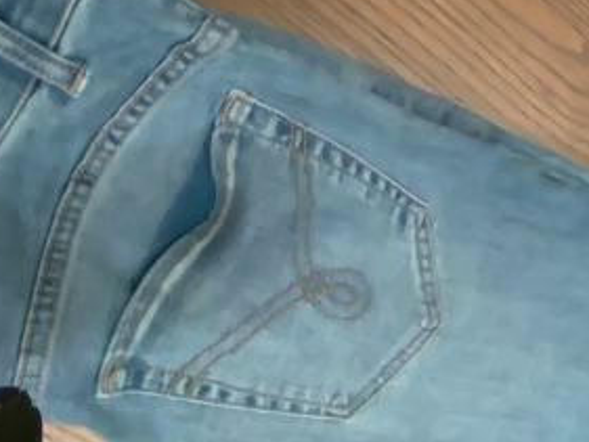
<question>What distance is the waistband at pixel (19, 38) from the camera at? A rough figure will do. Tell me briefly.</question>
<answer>The camera sees the waistband at pixel (19, 38) at a depth of 32 cm.</answer>
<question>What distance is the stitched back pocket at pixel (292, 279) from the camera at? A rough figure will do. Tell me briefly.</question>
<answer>The camera sees the stitched back pocket at pixel (292, 279) at a depth of 35 cm.</answer>
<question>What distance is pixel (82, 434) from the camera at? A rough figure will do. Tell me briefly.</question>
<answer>The camera sees pixel (82, 434) at a depth of 34 cm.</answer>
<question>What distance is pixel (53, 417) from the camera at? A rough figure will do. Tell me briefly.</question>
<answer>The camera sees pixel (53, 417) at a depth of 34 cm.</answer>
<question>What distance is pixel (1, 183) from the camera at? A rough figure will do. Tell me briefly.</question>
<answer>The camera sees pixel (1, 183) at a depth of 32 cm.</answer>
